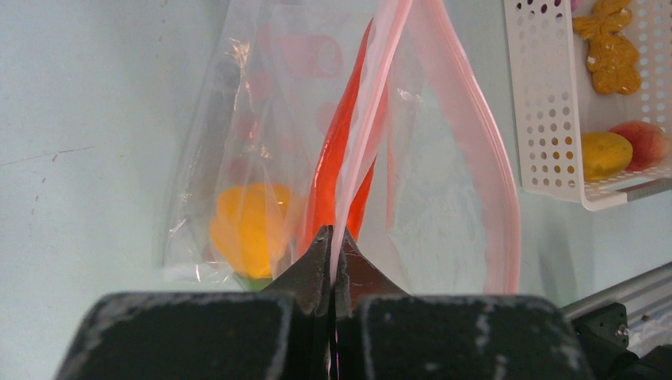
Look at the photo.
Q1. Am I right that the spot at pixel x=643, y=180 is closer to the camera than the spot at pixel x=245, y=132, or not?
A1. no

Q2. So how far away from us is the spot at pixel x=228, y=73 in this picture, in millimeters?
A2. approx. 306 millimeters

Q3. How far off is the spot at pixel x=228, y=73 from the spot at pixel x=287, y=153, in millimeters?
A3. approx. 89 millimeters

